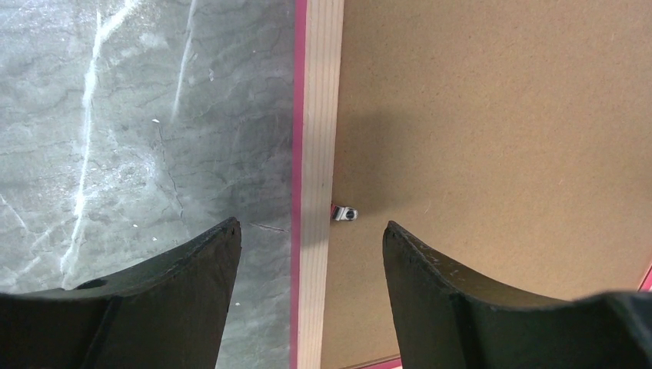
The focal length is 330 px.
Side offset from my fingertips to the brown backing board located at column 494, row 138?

right 98 millimeters

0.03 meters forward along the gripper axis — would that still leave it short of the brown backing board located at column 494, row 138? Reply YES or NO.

YES

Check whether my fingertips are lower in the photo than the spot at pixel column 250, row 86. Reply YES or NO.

YES

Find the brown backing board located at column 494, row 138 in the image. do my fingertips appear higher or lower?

lower

